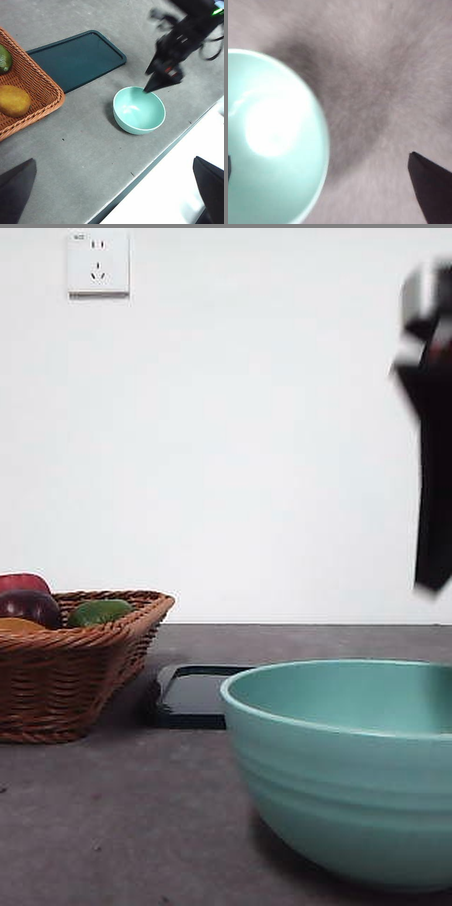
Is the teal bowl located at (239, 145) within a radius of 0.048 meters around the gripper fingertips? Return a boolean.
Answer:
false
